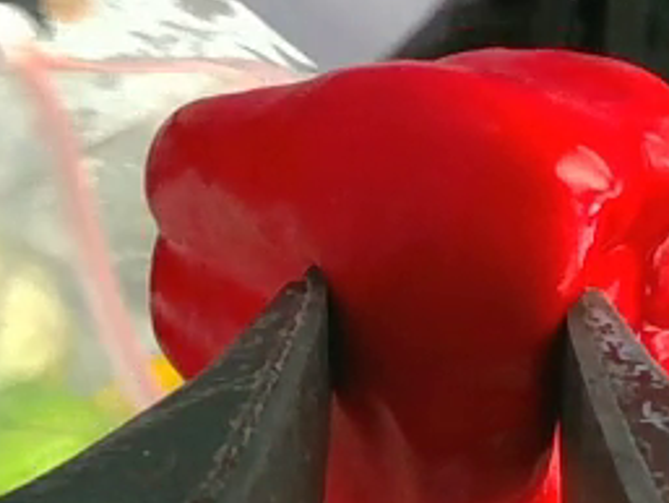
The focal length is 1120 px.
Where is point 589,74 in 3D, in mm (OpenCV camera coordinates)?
(37, -25, 156)

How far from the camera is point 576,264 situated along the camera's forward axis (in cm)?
12.7

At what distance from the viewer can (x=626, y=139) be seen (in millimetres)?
142

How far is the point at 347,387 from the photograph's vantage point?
14.0cm

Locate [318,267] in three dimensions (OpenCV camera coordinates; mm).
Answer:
(-1, 2, 139)

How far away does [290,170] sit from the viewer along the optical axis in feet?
0.466

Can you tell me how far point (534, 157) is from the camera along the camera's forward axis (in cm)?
12.7

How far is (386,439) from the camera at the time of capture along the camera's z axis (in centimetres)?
14.0

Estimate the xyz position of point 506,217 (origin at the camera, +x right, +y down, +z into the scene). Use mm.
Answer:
(20, -4, 126)

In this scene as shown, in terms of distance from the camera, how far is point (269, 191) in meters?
0.144

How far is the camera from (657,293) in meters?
0.150

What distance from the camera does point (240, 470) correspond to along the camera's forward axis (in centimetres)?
8.7

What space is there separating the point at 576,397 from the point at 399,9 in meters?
0.726
